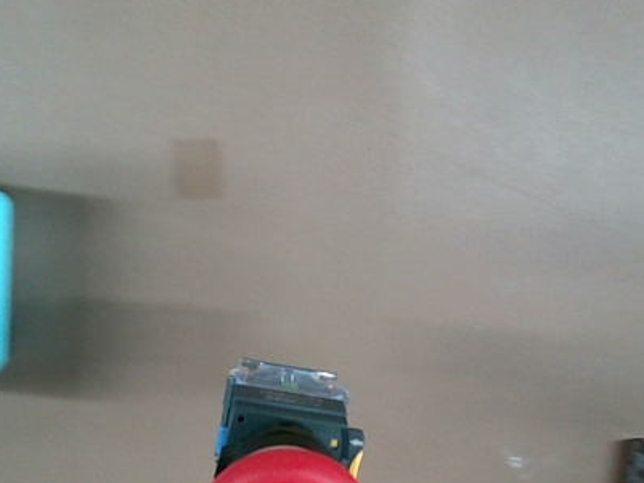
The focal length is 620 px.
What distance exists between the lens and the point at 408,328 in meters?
0.34

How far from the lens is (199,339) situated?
1.084ft

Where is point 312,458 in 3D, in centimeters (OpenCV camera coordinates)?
(-0.2, 4.7, 13.1)

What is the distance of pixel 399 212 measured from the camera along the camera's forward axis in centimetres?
32.7

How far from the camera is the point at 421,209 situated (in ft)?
1.07

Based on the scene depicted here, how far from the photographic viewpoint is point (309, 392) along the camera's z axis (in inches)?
7.19

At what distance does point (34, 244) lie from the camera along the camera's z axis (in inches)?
12.50

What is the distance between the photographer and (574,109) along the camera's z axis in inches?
12.79

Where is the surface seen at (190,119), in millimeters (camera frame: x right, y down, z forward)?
(-65, -60, 314)

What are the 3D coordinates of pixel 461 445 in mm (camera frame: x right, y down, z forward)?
(81, 118, 349)

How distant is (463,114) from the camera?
0.32 m

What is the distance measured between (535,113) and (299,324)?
0.17 metres

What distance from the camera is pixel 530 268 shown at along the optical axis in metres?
0.34

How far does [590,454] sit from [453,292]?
0.13 metres

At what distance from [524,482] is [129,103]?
0.30 m

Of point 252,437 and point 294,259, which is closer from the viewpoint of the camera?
point 252,437

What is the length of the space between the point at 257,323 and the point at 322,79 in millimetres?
129

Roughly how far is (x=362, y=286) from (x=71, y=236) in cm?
15.2

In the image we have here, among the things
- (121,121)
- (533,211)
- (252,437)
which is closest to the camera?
(252,437)

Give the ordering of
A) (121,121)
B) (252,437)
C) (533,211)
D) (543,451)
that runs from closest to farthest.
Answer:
(252,437), (121,121), (533,211), (543,451)

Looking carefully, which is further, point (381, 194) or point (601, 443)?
point (601, 443)

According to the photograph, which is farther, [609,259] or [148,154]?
[609,259]

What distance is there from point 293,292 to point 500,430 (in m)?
0.14
